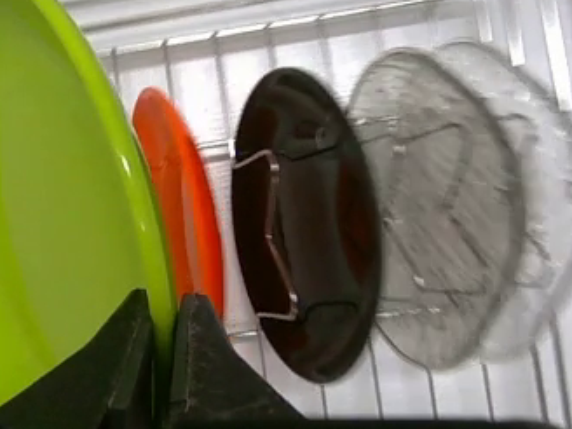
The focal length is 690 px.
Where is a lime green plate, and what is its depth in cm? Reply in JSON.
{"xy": [35, 190], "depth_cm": 20.5}
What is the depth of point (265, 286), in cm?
35.9
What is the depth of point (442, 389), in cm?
39.7
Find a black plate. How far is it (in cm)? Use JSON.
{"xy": [318, 217], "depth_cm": 30.1}
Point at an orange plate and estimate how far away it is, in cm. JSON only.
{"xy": [175, 163], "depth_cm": 27.9}
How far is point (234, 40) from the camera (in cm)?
40.7
